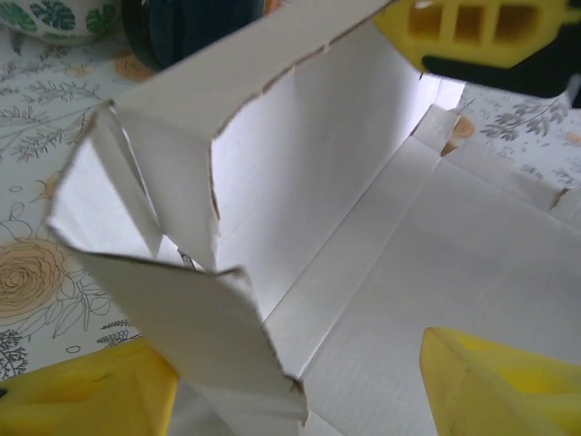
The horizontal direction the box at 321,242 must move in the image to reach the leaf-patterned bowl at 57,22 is left.
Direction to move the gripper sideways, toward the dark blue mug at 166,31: left.
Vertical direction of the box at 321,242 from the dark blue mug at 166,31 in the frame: down
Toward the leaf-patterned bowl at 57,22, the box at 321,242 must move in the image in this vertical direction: up.
